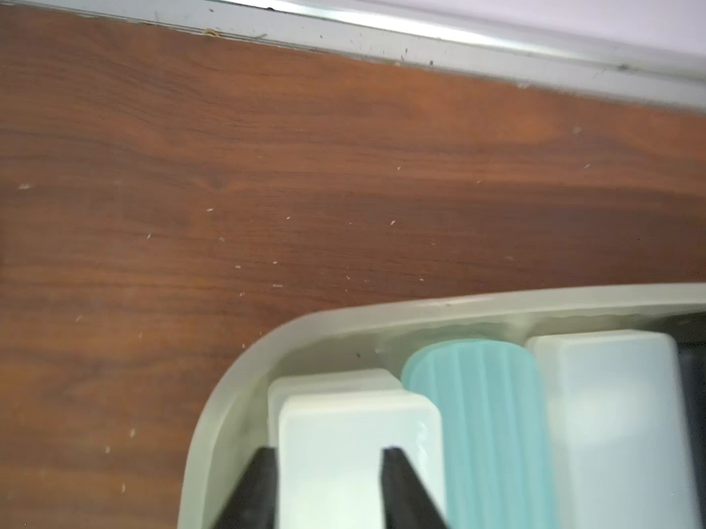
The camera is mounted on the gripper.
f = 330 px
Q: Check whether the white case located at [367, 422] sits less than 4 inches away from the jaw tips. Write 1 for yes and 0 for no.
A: 1
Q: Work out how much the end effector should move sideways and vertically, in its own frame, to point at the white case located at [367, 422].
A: right by 0.7 inches / down by 1.5 inches
